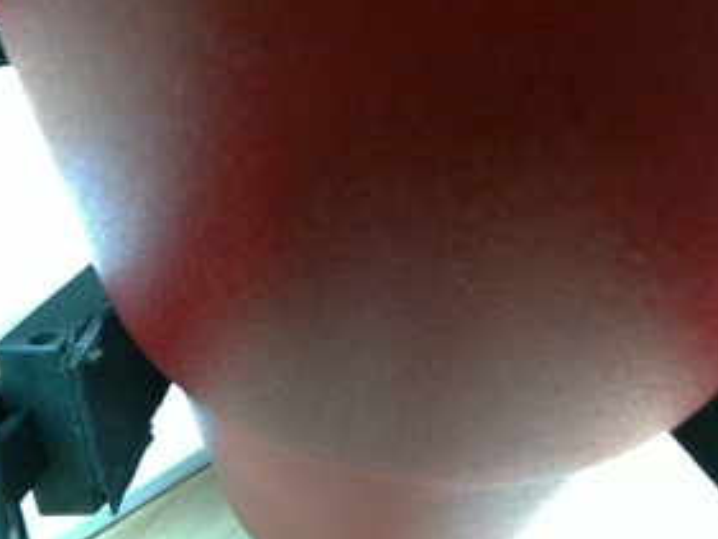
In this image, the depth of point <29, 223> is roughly 0.253 m.
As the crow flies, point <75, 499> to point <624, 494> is 0.166 m.
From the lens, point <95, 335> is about 0.074 m away.
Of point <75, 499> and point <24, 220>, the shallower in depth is point <75, 499>.
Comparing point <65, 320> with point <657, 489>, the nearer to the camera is point <65, 320>.
